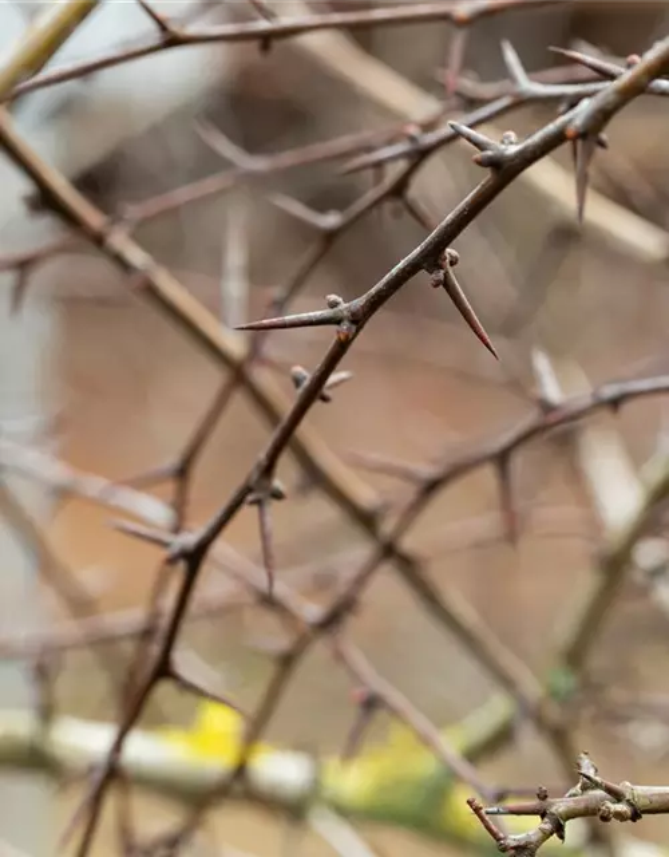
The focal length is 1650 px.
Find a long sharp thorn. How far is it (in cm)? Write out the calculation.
Pixel: (295, 320)
Endpoints: (234, 328), (341, 315)
Size in the image = √((341 − 234)² + (328 − 315)²) = 108 px
True size ≈ 1.6 cm
Distance from the camera = focal length × true size ÷ size in the image = 1650 × 1.6 ÷ 108 = 24.4 cm
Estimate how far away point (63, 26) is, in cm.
29.6
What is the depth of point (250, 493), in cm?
28.7
